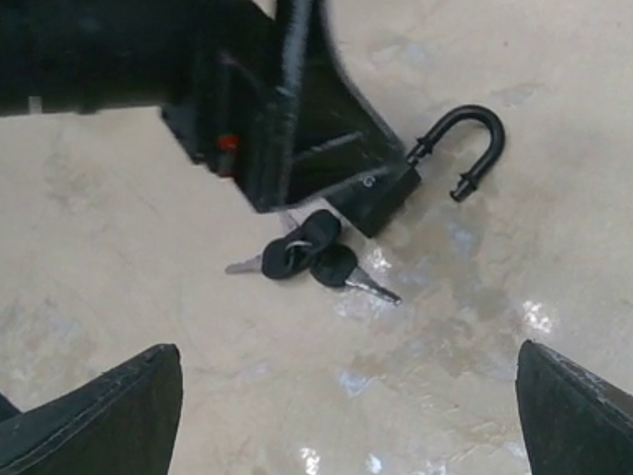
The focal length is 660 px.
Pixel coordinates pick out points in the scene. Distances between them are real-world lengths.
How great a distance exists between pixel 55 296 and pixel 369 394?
0.982 feet

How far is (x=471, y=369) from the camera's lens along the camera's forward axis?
0.333m

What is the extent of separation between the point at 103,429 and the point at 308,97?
18.6 centimetres

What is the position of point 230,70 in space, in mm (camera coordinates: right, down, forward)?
(-33, -64, 260)

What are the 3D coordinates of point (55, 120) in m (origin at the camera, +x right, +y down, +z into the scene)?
(-0.239, -0.107, 0.620)

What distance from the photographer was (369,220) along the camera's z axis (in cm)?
37.5

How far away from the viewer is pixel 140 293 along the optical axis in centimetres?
48.2

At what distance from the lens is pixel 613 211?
0.322 m

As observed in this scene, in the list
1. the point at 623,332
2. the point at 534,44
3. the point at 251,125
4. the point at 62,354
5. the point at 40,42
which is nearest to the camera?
the point at 40,42

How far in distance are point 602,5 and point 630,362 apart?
202mm

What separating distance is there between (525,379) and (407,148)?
0.276 m

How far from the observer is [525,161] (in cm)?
35.7

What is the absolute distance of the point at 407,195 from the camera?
1.257 ft

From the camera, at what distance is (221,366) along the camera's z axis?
42.0 centimetres

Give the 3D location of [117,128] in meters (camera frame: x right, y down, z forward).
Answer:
(-0.167, -0.091, 0.564)

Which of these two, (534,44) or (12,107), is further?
(534,44)

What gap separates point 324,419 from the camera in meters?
0.368

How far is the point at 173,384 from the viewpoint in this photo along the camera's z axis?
14.1 centimetres

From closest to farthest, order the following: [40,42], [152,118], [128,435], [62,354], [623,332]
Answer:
[128,435] → [40,42] → [623,332] → [62,354] → [152,118]

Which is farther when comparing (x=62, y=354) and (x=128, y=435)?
(x=62, y=354)

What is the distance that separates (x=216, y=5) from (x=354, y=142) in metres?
0.081

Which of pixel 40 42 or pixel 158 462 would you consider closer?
pixel 158 462

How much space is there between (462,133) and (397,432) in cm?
17.6
